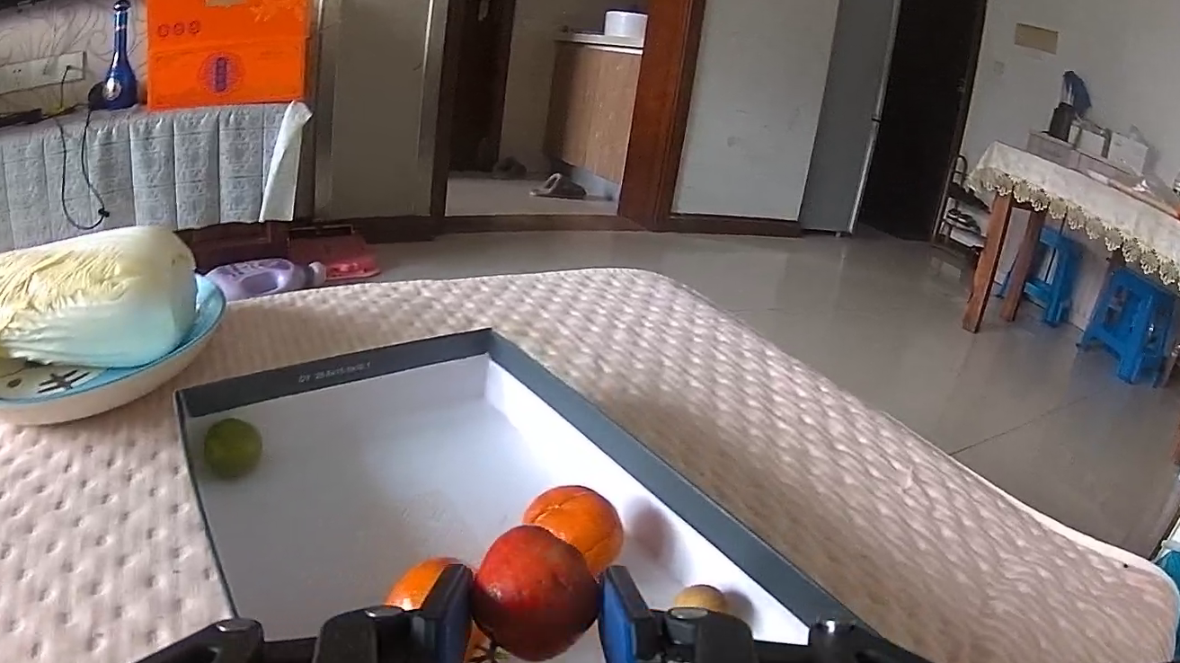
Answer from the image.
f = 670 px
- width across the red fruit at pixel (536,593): 1.1 inches
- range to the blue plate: 11.4 inches
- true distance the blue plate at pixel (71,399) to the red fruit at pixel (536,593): 11.4 inches
